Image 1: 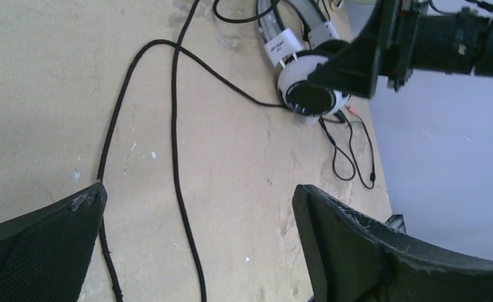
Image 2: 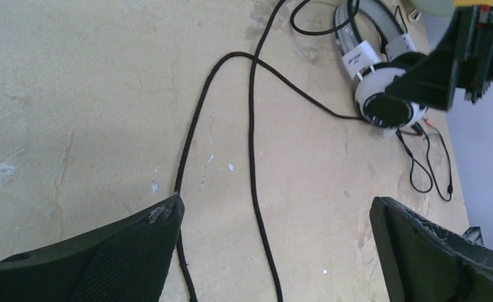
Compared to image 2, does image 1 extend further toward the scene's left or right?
right

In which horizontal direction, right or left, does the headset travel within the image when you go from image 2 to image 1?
left

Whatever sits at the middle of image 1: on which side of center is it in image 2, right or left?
right

